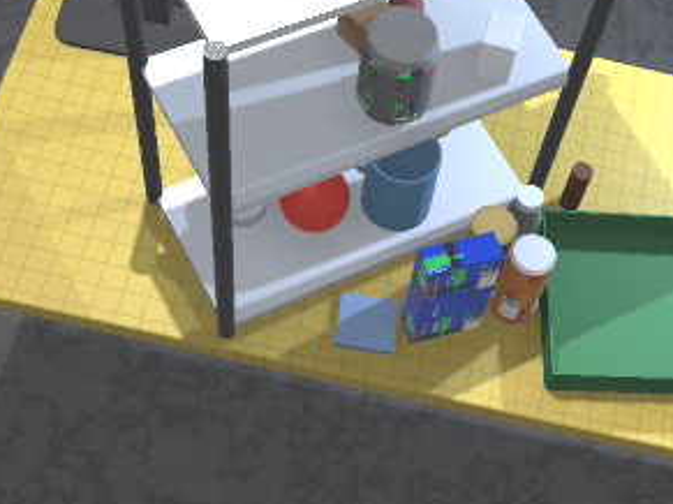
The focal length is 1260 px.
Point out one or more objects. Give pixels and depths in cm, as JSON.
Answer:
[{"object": "jar", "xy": [396, 65], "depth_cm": 120.9}, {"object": "tile", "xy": [366, 322], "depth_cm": 146.6}, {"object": "mug", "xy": [401, 197], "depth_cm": 145.6}]

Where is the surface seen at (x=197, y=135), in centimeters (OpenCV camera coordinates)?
(-13.6, -11.5, 127.4)

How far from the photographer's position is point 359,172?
5.126ft

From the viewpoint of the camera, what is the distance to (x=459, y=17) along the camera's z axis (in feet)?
4.50

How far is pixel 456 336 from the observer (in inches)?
57.98

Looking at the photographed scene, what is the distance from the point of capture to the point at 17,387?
2239mm

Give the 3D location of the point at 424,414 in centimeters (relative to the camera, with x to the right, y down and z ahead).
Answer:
(15.8, 29.5, 225.7)

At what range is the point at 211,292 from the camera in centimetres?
146.8

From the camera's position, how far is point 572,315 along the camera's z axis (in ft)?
4.90

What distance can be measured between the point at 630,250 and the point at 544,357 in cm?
19.6

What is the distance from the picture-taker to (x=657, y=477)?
7.291ft

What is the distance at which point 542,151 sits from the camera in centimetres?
146.1
